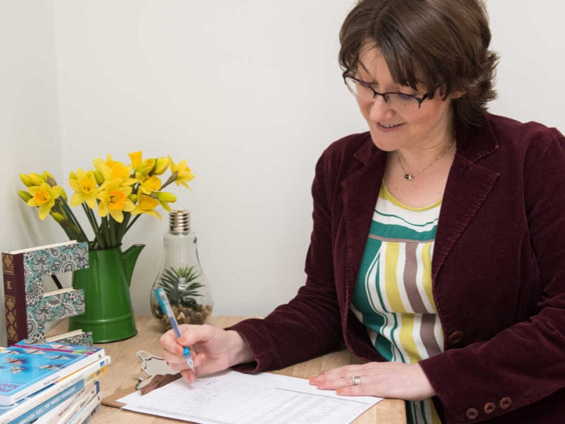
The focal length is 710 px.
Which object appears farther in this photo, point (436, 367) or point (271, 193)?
point (271, 193)

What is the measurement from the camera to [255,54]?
1766 millimetres

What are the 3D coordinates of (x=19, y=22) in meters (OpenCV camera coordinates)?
(-0.59, -0.43, 1.60)

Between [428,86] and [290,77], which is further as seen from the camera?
[290,77]

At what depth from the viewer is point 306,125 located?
1.78 m

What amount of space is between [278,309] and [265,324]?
89mm

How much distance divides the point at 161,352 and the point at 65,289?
245 millimetres

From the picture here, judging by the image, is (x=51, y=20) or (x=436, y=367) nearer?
(x=436, y=367)

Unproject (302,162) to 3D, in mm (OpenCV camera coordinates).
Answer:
(51, -125, 1794)

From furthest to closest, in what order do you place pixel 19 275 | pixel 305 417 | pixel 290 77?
pixel 290 77 → pixel 19 275 → pixel 305 417

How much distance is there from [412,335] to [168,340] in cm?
48

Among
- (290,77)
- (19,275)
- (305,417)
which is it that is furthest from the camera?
(290,77)

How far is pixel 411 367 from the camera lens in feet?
4.21

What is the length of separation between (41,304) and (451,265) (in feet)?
2.65

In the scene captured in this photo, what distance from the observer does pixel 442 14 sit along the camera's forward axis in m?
1.26

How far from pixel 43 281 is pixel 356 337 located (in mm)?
797

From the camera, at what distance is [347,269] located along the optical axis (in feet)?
4.73

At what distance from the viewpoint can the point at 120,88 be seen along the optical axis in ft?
5.95

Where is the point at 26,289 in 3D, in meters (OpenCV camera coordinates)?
(-0.50, 0.15, 1.38)

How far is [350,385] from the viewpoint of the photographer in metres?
1.27

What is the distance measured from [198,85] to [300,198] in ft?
1.27

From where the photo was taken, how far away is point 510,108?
1.70 meters

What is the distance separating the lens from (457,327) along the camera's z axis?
135 centimetres
